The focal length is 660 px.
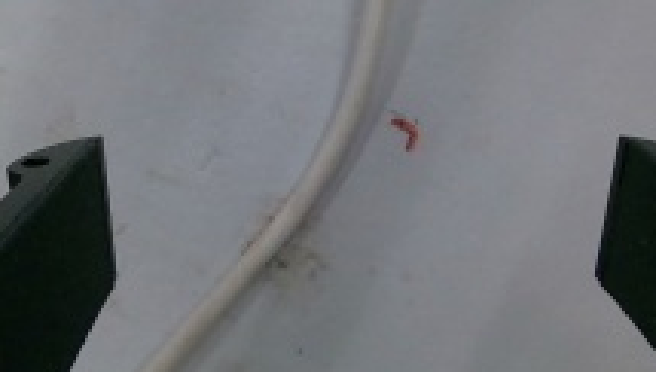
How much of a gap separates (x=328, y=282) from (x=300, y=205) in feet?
0.086

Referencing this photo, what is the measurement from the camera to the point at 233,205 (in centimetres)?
20.9

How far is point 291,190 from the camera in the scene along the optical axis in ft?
0.682

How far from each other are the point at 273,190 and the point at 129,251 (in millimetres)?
51

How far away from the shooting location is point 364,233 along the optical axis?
20.9 cm

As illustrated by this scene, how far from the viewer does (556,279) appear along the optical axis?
209 mm

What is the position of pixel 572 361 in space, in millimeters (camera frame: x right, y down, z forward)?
(76, 55, 212)

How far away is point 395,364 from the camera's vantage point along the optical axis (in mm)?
213

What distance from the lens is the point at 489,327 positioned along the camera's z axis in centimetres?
21.1

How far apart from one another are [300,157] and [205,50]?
44 millimetres

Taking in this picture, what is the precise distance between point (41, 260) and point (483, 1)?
158mm

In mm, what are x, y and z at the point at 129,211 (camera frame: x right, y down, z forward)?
(-64, 8, 210)

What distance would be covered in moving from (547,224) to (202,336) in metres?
0.114

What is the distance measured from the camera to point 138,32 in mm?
203

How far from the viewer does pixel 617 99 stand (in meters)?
0.203

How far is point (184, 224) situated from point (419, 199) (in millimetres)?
74

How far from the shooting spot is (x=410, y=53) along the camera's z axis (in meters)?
0.202

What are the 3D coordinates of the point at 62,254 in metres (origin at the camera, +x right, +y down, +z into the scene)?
(-0.036, 0.009, 0.088)
